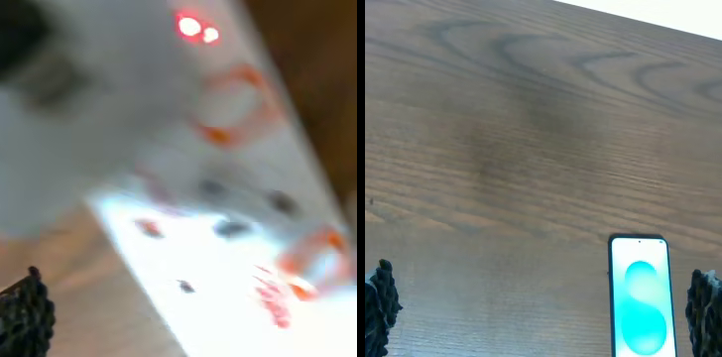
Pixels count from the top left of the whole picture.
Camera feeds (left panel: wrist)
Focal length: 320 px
The horizontal and vertical correction to target the red light at pixel x=197, y=28 is 1 millimeter to the right and 72 millimeters up.
Only counting the approach direction, the red light at pixel x=197, y=28 is forward of the fingertip plane by 21 millimeters.
